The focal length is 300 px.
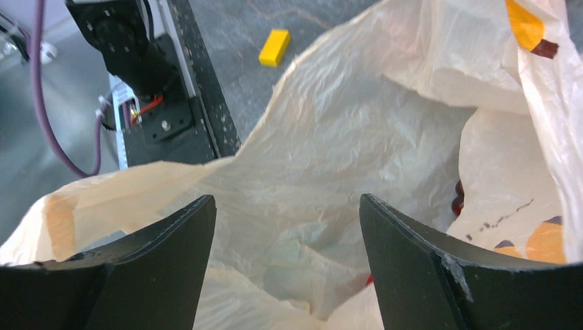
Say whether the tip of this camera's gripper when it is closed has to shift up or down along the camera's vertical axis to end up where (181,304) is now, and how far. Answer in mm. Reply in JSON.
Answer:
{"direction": "down", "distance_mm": 31}

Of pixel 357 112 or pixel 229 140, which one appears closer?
pixel 357 112

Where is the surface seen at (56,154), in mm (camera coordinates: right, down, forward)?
(-340, -17, 426)

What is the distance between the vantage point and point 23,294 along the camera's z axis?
0.152 ft

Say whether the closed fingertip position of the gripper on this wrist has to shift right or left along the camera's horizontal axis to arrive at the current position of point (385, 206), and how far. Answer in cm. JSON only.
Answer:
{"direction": "right", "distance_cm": 4.0}

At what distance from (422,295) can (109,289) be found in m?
0.08

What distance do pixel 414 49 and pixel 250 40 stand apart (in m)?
0.25

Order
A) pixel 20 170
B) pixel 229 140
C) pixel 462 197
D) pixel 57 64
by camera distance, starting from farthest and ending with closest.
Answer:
pixel 57 64
pixel 20 170
pixel 229 140
pixel 462 197

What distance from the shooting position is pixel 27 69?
0.56 metres

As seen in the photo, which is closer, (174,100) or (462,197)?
(462,197)

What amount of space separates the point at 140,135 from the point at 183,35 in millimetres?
188

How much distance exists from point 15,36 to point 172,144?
0.46 meters

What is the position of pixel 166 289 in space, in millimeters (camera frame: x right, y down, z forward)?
(-38, 38, 90)

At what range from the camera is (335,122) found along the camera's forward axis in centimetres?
30.1

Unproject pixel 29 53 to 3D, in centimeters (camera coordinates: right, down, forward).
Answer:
(-49.6, -21.4, 56.1)

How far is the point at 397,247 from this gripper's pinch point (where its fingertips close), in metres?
0.06

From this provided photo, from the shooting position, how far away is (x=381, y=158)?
11.75 inches

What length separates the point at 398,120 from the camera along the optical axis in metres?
0.31

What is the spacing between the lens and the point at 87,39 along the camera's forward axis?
313 millimetres

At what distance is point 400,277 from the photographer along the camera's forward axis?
0.10m

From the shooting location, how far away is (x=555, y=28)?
139 mm

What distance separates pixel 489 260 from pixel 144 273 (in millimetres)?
84

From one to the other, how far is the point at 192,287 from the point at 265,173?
0.17 meters

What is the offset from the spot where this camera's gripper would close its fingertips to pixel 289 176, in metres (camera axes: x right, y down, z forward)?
(0.001, -0.008, 0.132)

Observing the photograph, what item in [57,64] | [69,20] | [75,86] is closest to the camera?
[75,86]

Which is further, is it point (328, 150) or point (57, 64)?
point (57, 64)

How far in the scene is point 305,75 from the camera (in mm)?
276
